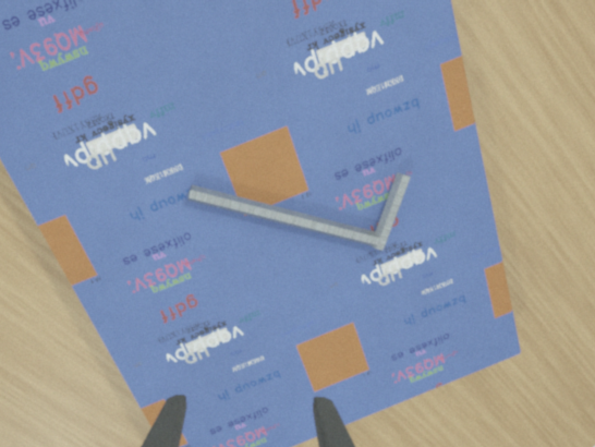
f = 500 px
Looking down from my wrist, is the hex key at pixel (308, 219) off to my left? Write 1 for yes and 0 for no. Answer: 0
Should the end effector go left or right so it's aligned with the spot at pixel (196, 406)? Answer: Left
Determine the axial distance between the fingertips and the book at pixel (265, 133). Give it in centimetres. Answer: 9.3 centimetres
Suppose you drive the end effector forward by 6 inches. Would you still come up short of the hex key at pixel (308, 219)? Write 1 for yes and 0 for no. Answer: 0
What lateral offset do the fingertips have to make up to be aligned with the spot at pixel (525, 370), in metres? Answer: Right by 0.140 metres
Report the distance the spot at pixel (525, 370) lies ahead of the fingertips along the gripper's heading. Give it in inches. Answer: 5.1 inches
